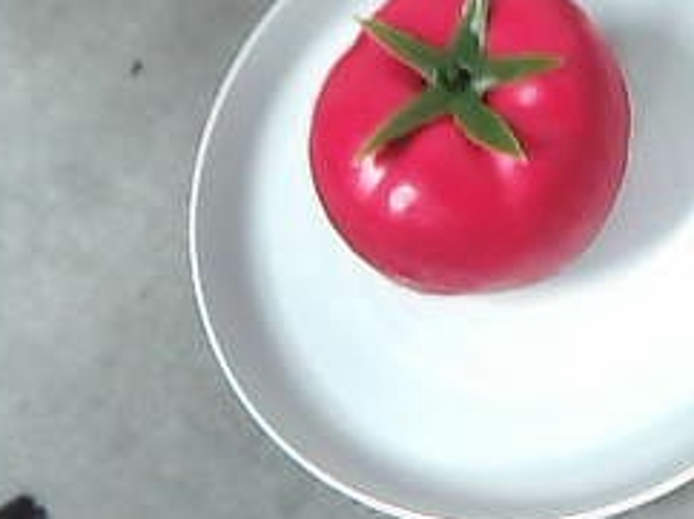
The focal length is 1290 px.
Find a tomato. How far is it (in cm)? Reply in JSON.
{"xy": [474, 113], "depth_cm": 29.4}
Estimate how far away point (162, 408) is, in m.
0.375
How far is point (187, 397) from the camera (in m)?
0.373
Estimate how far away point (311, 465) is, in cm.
33.3
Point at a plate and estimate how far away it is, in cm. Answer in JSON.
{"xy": [552, 402], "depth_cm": 33.3}
